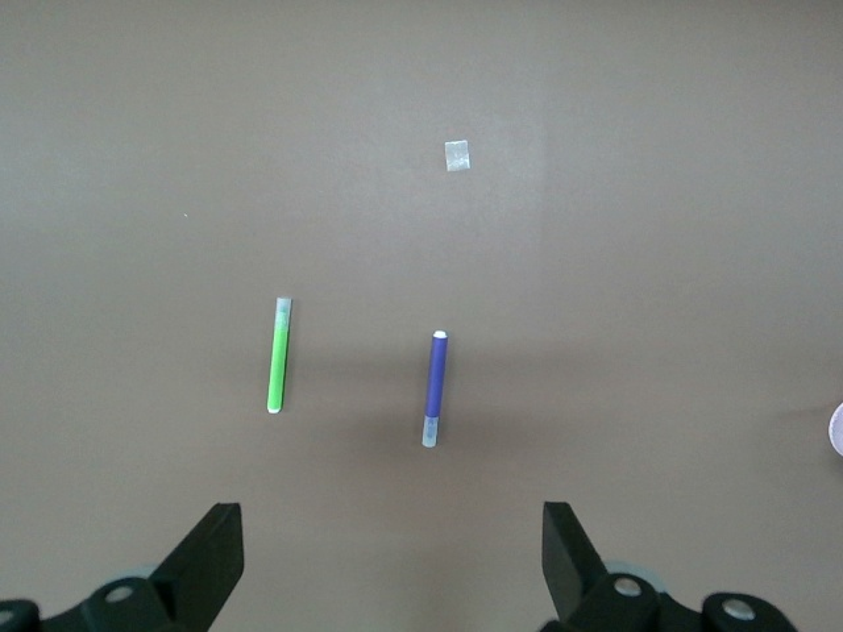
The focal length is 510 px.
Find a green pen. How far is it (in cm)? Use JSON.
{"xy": [278, 353], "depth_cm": 57.2}
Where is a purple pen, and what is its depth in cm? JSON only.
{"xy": [434, 387], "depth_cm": 56.9}
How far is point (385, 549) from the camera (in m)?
0.606
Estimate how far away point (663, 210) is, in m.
0.535
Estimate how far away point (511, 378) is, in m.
0.569
